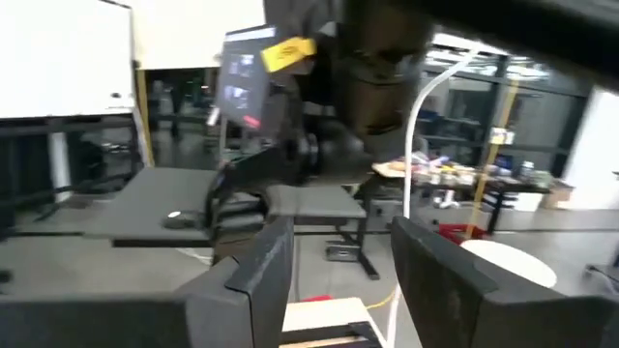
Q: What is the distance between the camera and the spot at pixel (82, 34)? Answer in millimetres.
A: Roughly 2320 millimetres from the viewpoint.
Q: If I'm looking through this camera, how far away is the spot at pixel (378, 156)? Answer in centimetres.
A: I'd estimate 21.9 centimetres.
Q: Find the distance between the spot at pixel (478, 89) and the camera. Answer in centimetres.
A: About 394.6 centimetres.
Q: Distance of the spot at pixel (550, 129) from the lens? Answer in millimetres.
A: Roughly 4424 millimetres.
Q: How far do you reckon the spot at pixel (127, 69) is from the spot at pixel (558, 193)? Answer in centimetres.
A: ~573.2 centimetres
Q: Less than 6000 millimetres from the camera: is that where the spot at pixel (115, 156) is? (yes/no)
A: Yes
